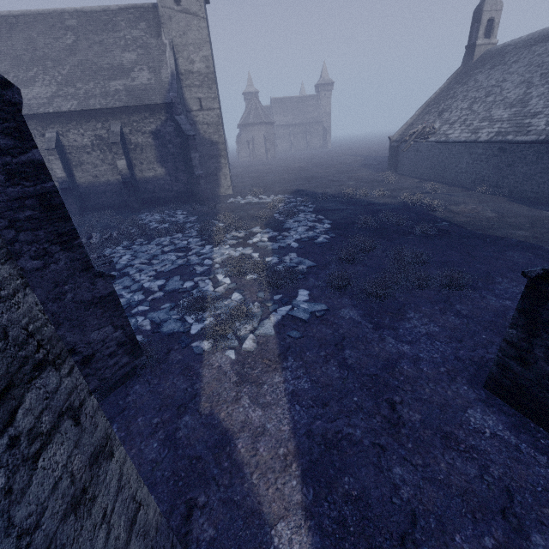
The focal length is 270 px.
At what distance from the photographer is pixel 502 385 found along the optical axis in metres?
4.41

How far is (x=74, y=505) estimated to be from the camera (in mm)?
1609

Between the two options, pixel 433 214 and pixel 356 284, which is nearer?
pixel 356 284

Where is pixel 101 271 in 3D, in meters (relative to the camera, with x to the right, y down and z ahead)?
(-3.01, -0.05, 4.78)

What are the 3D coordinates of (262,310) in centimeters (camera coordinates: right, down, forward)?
(-31, 98, 741)

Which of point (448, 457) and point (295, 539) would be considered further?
point (448, 457)

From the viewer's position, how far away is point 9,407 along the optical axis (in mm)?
1290

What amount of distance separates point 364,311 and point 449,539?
174 inches

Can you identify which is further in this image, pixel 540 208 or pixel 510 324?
pixel 540 208

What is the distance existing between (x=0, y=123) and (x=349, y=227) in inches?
470

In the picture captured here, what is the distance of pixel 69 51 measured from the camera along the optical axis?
18.8m

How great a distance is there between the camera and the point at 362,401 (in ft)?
15.4

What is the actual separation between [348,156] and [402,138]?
24.5m

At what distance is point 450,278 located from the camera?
7.64m

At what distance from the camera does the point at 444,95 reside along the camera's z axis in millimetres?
23812

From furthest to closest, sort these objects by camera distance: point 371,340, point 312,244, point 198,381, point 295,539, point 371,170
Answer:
point 371,170 > point 312,244 > point 371,340 > point 198,381 > point 295,539

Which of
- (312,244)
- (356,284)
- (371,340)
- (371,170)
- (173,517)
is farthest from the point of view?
(371,170)

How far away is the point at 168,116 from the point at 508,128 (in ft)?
70.0

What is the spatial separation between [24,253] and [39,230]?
0.38 meters

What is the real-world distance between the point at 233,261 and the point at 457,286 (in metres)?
7.00

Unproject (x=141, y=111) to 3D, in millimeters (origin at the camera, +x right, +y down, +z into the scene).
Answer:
(-9173, -11252, 19000)

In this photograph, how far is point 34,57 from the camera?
18609 millimetres

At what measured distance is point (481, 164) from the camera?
17297 mm
